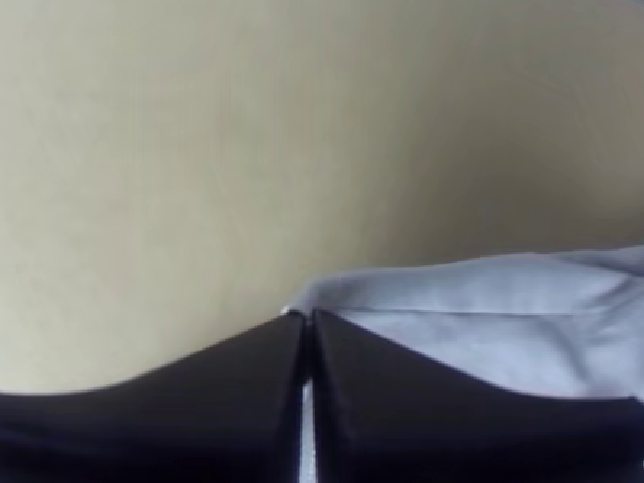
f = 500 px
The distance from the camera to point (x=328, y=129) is 22 centimeters.
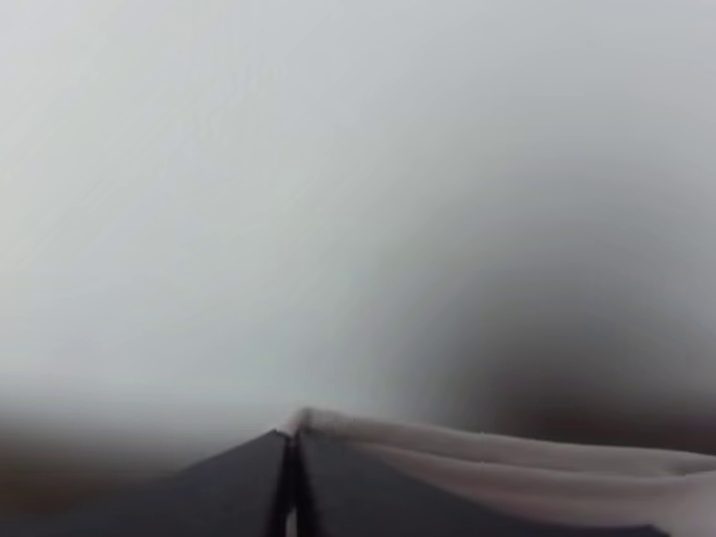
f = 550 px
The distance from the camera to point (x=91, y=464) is 28 centimeters.
